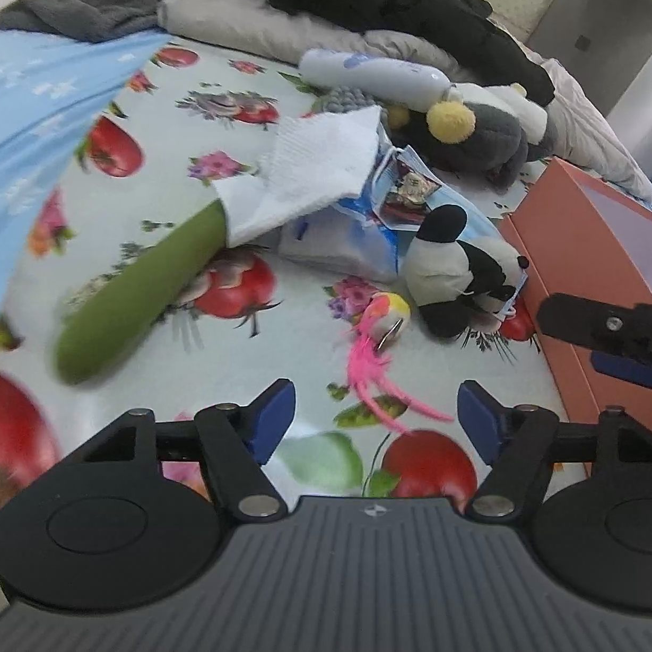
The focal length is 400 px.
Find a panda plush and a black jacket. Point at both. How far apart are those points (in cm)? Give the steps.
Panda plush: at (458, 270), depth ≈ 30.0 cm
Black jacket: at (405, 0), depth ≈ 56.7 cm
Gap across the image ≈ 51.4 cm
Depth gap = 56.7 − 30.0 = 26.7 cm
Distance = √(gap across the image² + depth gap²) = √(51.4² + 26.7²) = 57.9 cm
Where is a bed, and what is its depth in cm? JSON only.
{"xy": [176, 95], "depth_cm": 37.8}
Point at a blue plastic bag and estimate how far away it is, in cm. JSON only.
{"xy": [356, 233], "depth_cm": 29.3}
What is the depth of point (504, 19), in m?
1.61
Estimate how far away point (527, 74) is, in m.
0.59
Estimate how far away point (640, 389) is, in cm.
24.9
